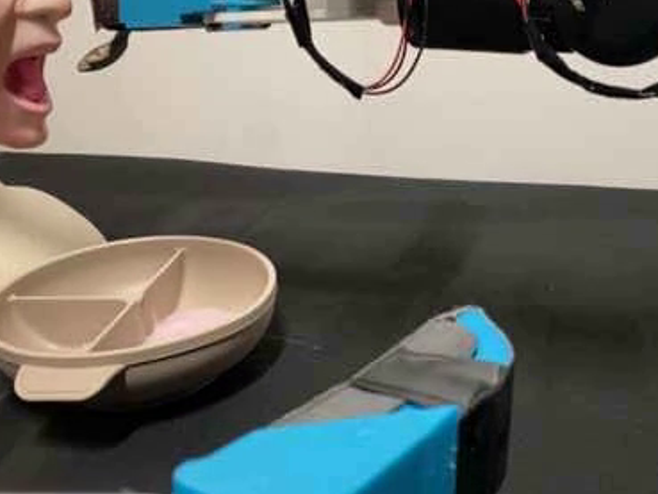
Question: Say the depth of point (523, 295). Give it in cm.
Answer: The distance from the camera to point (523, 295) is 51.9cm.

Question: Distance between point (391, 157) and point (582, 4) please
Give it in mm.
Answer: The distance separating point (391, 157) and point (582, 4) is roughly 434mm.

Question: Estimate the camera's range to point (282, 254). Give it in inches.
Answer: The depth of point (282, 254) is 23.8in.

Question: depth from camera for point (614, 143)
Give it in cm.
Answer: Point (614, 143) has a depth from the camera of 67.5cm.

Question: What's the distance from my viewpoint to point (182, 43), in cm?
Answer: Relative to the camera, point (182, 43) sits at a depth of 79.8cm.

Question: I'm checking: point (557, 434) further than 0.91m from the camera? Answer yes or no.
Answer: no

